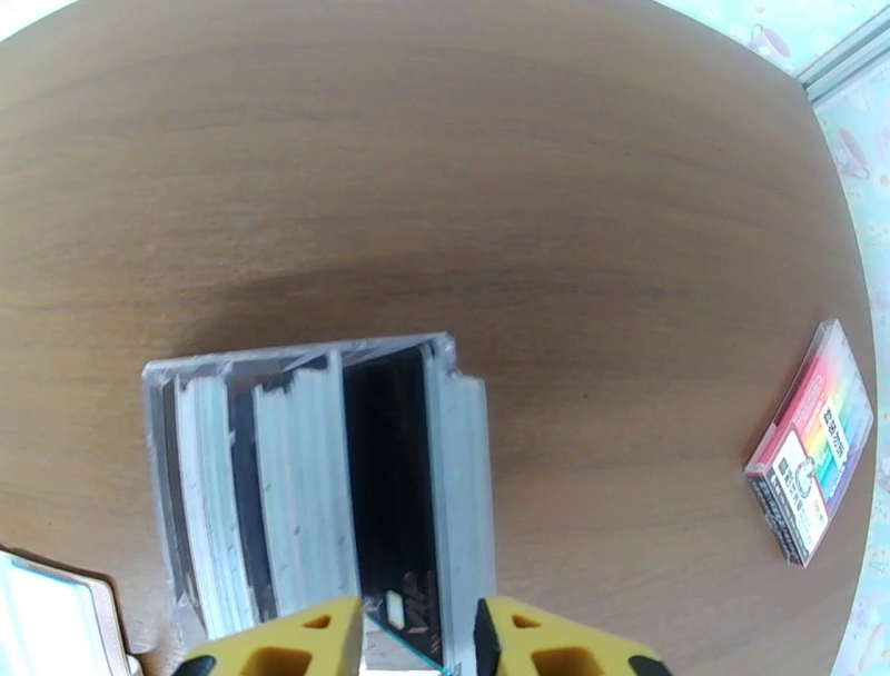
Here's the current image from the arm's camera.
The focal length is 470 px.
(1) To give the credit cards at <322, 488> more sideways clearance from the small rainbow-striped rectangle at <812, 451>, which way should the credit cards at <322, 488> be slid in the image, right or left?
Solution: left
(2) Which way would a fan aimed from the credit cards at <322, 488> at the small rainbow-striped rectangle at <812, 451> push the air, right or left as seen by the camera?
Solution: right
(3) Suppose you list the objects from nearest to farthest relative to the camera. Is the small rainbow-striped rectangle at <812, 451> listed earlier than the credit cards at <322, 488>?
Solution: no
